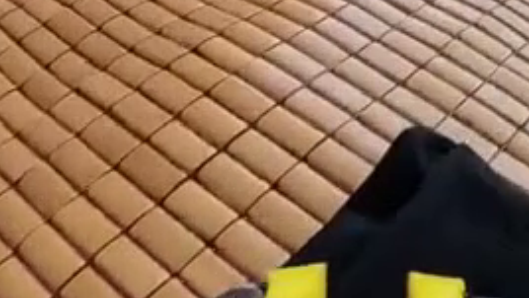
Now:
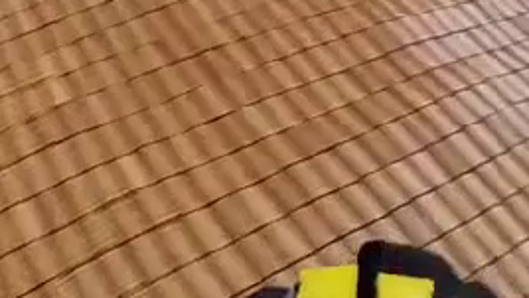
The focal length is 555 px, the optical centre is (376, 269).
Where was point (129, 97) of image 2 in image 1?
out of view
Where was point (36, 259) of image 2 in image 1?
out of view
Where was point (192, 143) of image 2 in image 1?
out of view
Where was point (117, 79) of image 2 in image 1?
out of view
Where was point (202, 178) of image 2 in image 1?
out of view
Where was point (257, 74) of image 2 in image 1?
out of view
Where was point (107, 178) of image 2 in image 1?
out of view
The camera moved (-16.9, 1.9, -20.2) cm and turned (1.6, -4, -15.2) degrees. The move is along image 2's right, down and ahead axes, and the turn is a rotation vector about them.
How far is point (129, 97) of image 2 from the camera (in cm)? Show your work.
Match in image 1: out of view, so can't triangulate
Depth ≈ 51.4 cm
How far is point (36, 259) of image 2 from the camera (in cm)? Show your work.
Match in image 1: out of view, so can't triangulate
Depth ≈ 41.3 cm
